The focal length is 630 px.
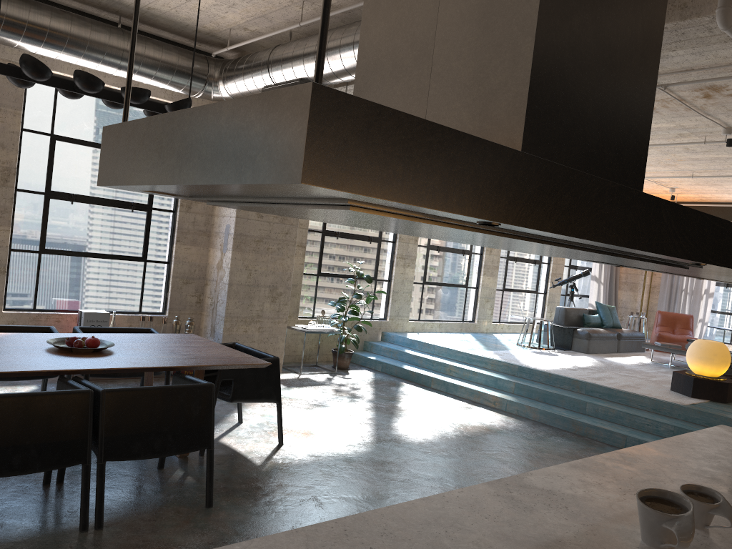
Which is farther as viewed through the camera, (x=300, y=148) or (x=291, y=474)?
(x=291, y=474)

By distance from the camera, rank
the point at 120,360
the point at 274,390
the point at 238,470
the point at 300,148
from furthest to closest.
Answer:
1. the point at 274,390
2. the point at 238,470
3. the point at 120,360
4. the point at 300,148

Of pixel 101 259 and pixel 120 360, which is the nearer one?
pixel 120 360

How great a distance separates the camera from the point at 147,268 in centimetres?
756

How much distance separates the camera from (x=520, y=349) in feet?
32.2

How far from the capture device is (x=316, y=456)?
5051mm

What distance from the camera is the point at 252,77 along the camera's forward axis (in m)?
6.50

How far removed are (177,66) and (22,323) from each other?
3.16 meters

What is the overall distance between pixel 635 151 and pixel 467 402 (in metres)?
6.89

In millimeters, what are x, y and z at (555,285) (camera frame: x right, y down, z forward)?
(3767, 221, 12628)

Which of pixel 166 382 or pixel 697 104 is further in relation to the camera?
pixel 697 104

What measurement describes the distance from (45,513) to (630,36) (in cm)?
376

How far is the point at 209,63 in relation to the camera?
6968 mm

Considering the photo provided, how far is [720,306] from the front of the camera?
13.8 m

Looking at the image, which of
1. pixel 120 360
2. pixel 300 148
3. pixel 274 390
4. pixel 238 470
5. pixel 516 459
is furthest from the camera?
pixel 516 459

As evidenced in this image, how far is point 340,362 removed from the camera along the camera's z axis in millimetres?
8860

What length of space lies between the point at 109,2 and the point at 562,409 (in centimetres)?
640

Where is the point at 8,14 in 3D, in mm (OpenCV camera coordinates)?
(-3187, -2319, 5658)

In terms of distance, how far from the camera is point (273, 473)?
4562 mm

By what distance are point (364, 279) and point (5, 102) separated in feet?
17.4

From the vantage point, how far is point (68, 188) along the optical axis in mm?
6889

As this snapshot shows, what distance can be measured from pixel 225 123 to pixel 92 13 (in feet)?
22.8

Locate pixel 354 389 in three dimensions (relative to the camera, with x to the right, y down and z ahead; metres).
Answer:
(-0.13, 1.40, 7.67)
